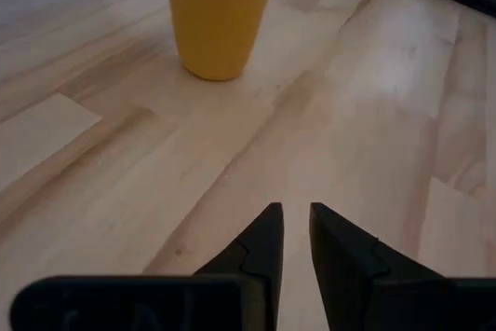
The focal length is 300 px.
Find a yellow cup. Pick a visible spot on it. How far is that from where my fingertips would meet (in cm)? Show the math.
Where the fingertips would meet: at (299, 218), depth: about 11.0 cm
Yellow cup: at (216, 20), depth: about 21.1 cm
Forward = object depth - fingertip depth = 21.1 - 11.0 = 10.1 cm
Right of the fingertips: about -4.9 cm
Down from the fingertips: about -12.1 cm
Total distance = sqrt(forward^2 + right^2 + down^2) = sqrt(10.1^2 + (-4.9)^2 + (-12.1)^2) = 16.5 cm
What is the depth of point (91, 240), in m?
0.162
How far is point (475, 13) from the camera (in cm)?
49.5
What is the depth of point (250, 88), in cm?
26.6
